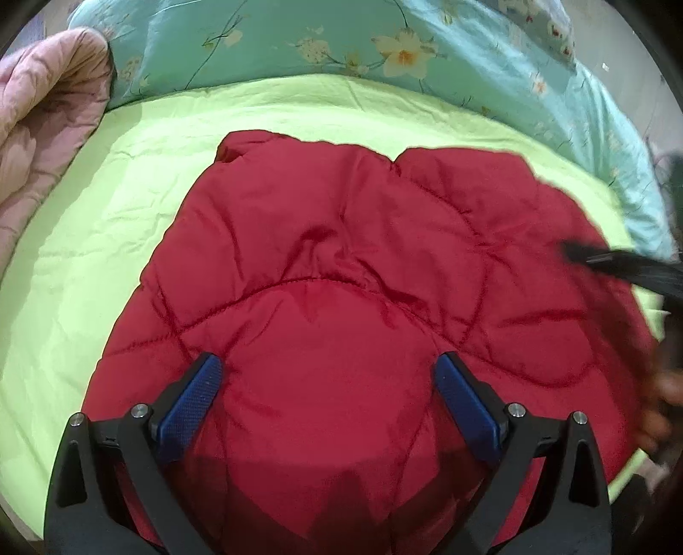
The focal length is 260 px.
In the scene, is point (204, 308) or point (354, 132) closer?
point (204, 308)

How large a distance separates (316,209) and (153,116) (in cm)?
42.0

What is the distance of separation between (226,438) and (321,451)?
0.039m

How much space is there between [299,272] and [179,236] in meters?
0.070

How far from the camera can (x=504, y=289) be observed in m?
0.124

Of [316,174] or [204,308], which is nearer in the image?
[204,308]

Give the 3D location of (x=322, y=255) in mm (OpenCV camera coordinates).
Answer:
(-3, -12, 129)

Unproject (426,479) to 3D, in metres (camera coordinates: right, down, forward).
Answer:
(0.041, 0.083, 0.081)

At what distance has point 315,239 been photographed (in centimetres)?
13.2

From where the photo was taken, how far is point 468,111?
0.387 meters

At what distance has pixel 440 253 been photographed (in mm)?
130

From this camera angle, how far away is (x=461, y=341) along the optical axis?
0.115 meters

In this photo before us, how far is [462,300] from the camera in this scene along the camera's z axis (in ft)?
0.398

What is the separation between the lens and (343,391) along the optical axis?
100 millimetres

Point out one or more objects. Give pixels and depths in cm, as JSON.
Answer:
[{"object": "red quilted jacket", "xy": [342, 265], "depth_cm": 12.8}, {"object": "lime-green bed sheet", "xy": [128, 192], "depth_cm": 24.4}]

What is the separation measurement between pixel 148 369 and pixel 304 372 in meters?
0.071

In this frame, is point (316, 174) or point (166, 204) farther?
point (166, 204)

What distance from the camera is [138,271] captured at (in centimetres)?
19.6
